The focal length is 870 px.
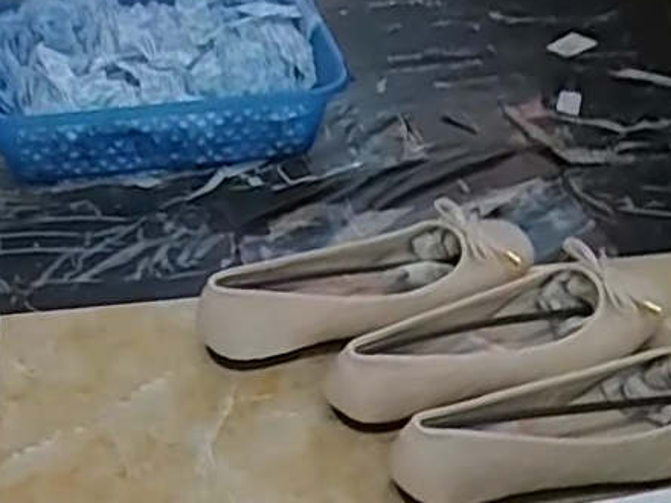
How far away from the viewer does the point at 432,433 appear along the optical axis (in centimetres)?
47.5

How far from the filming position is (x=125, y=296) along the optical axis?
2.165 ft

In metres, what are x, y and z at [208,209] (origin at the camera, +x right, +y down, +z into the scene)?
(-0.110, -0.036, 0.751)

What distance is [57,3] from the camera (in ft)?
2.85

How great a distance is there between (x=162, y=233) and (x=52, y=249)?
0.297 feet

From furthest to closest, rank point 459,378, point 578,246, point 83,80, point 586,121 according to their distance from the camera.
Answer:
point 586,121, point 83,80, point 578,246, point 459,378

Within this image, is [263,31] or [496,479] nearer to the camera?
[496,479]

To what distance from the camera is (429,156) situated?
2.737ft

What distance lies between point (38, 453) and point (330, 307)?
0.21 metres

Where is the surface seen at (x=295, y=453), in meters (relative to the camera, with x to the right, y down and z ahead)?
(-0.025, 0.124, 0.529)

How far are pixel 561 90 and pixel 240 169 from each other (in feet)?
1.08

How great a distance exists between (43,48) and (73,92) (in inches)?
2.73

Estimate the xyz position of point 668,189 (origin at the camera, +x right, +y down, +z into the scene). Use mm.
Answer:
(271, -48, 778)

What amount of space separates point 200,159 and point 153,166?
4.4 centimetres

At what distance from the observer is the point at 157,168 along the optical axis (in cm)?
79.6

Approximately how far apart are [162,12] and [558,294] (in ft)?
1.59

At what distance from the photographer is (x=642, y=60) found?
975 mm

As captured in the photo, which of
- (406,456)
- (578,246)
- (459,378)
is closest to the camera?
(406,456)

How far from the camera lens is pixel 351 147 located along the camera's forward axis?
32.94 inches

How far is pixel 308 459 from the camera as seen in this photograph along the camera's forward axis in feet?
1.73

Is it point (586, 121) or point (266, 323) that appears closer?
point (266, 323)

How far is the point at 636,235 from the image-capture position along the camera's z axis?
73.7 cm

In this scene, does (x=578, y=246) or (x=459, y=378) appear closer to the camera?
(x=459, y=378)
